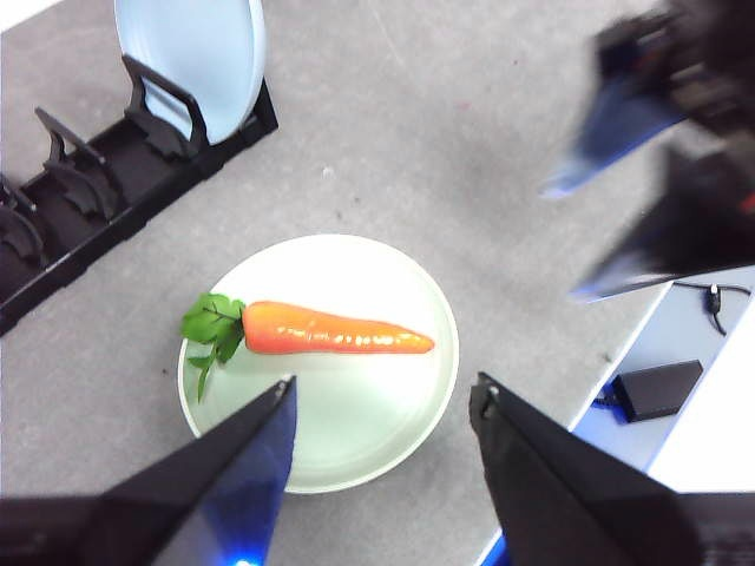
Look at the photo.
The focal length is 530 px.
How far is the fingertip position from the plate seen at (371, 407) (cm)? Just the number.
26.1
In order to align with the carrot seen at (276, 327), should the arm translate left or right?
left
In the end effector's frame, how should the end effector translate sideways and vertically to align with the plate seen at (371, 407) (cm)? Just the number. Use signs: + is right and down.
(-1.1, 14.7)
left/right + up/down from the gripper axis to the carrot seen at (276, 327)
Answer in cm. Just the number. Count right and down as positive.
(-8.0, 9.6)
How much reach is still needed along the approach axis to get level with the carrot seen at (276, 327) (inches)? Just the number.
9.5
